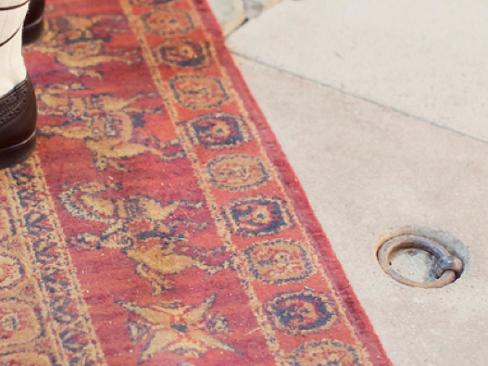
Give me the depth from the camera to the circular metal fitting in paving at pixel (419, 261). Approximately 1.627 m.
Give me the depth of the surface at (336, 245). Approximately 1.627 m.
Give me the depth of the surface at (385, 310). Approximately 1.562 m.
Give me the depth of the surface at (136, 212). Approximately 1.645 m.
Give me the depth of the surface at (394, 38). Approximately 1.908 m.
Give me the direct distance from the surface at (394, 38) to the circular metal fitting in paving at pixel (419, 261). About 0.372 m apart.
